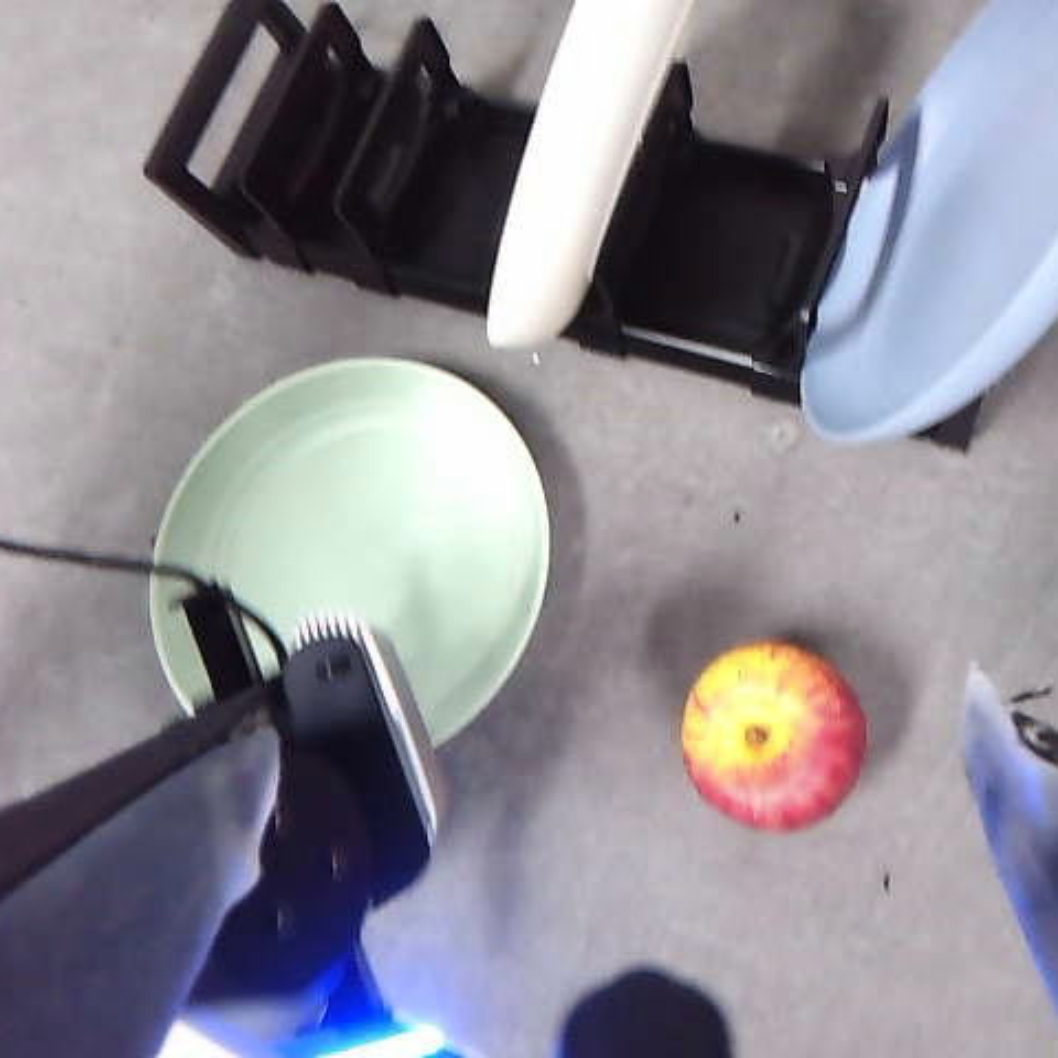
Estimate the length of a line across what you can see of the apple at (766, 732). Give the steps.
Real size ≈ 6.8 cm
Opposite edges: (689, 694), (857, 777)
Size in pixels = √((857 - 689)² + (777 - 694)²) = 187 px
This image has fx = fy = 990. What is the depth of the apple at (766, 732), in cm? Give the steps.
Distance from the camera = focal length × real size / size in pixels = 990 × 6.8 / 187 = 36.0 cm
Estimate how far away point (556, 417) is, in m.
0.484
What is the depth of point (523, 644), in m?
0.435
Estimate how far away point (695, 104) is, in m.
0.510
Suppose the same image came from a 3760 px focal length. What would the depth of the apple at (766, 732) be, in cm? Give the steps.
Distance from the camera = focal length × real size / size in pixels = 3760 × 6.8 / 187 = 136.7 cm
